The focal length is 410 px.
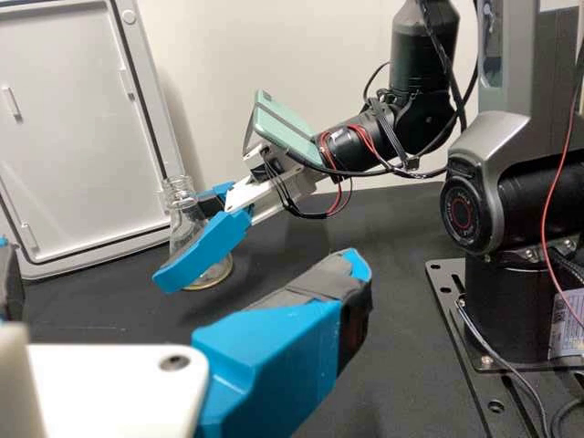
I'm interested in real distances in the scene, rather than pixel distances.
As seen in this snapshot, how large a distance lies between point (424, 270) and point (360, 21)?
40.1 cm

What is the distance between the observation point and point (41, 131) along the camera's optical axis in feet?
1.784

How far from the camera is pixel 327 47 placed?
65.1 centimetres

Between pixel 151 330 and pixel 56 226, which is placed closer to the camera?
pixel 151 330

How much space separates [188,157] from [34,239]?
27.5 centimetres

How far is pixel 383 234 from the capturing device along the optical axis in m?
0.563

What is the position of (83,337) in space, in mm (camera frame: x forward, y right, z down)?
(453, -226, 128)

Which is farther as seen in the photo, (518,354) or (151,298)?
(151,298)

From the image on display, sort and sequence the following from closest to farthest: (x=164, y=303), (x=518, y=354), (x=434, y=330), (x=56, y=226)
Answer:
(x=518, y=354) → (x=434, y=330) → (x=164, y=303) → (x=56, y=226)

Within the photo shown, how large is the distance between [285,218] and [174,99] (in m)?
0.278

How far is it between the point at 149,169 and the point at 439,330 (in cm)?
45.2

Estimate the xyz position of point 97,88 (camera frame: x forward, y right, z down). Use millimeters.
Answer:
(551, -257, -177)

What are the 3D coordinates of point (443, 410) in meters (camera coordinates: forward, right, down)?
(0.296, 0.110, 0.136)

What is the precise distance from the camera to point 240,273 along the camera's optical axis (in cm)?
52.6

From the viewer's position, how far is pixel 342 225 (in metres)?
0.608

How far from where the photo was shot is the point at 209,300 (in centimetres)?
47.9

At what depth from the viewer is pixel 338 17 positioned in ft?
2.072

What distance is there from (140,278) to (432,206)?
437mm

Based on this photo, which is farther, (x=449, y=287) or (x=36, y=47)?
(x=36, y=47)

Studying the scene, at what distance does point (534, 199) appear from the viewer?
25.3cm

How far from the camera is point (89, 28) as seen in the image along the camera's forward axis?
1.731ft

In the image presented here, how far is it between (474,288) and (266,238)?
34.5 cm

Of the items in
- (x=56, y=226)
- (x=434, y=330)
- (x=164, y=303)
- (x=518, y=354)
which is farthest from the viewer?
(x=56, y=226)
